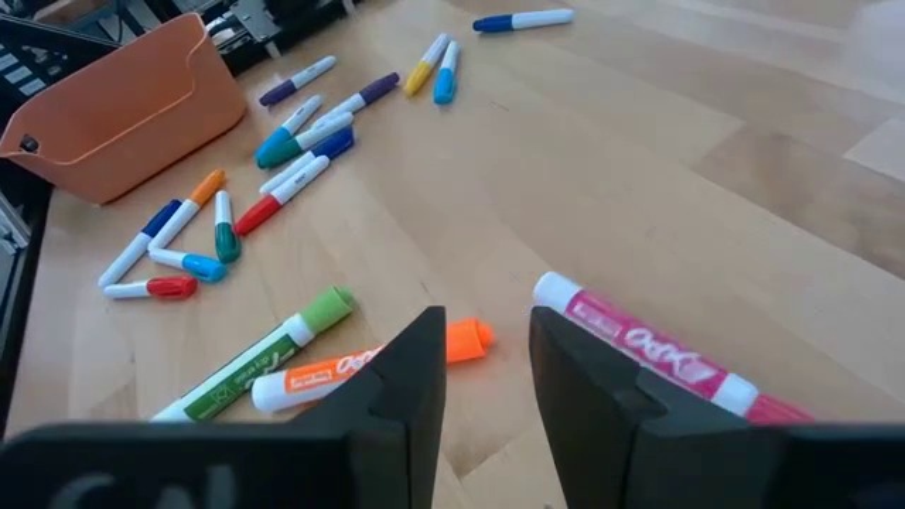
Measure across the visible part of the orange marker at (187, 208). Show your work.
True span ≈ 8.4 cm
Endpoints: (152, 248), (221, 171)
Span in pixels = √((221 − 152)² + (248 − 171)²) = 103 px
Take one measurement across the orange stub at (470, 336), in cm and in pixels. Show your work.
True span ≈ 1.8 cm
Endpoints: (470, 318), (470, 358)
Span in pixels = 358 − 318 = 40 px
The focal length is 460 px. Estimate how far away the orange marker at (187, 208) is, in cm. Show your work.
Depth = focal length × true span ÷ span in pixels = 460 × 8.4 ÷ 103 = 37.5 cm
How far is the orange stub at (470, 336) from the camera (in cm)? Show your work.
Depth = focal length × true span ÷ span in pixels = 460 × 1.8 ÷ 40 = 20.7 cm
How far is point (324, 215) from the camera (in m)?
0.32
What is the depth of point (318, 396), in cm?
21.9
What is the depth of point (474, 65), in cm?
38.8
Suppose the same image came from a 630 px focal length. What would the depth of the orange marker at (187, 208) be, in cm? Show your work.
Depth = focal length × true span ÷ span in pixels = 630 × 8.4 ÷ 103 = 51.4 cm
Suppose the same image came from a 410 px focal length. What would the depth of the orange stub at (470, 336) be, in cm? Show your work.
Depth = focal length × true span ÷ span in pixels = 410 × 1.8 ÷ 40 = 18.4 cm
